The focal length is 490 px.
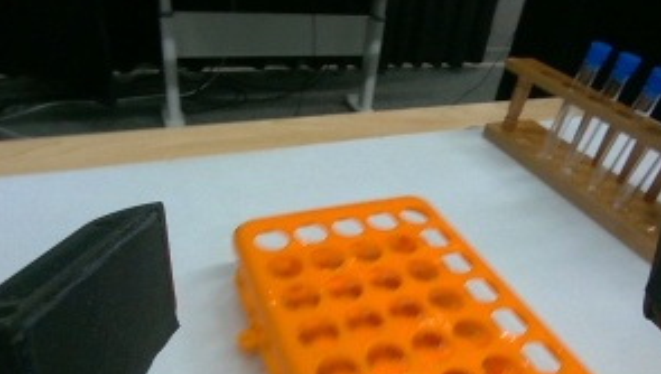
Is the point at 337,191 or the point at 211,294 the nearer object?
the point at 211,294

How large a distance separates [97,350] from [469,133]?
1.615 feet

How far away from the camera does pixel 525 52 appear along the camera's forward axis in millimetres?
1534

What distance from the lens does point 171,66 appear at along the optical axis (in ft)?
5.421

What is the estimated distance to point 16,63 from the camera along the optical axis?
173.5cm

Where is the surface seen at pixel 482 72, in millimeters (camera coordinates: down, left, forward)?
(-642, -860, 2711)

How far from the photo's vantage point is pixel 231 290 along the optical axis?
0.960ft

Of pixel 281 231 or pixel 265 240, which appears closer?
pixel 281 231

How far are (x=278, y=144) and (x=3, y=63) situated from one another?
1714mm

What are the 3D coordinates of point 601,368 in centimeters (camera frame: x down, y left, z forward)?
(10.5, -15.7, 26.6)

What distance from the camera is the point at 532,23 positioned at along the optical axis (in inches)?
58.93

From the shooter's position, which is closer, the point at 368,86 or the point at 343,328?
the point at 343,328

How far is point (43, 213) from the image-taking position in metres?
0.336

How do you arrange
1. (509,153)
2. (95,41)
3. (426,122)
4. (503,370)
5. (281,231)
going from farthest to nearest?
(95,41) > (426,122) > (509,153) > (281,231) > (503,370)

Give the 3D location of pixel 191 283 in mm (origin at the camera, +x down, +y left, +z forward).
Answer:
(58, 82, 294)

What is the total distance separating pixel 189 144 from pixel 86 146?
88mm

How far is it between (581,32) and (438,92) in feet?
3.458

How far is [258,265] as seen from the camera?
0.795ft

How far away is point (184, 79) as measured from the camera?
2.099 meters

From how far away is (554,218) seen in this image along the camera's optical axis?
0.396 metres

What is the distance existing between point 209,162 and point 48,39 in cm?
149.8

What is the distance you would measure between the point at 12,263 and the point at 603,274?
1.274 ft

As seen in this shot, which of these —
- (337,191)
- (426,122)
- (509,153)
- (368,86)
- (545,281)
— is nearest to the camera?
(545,281)
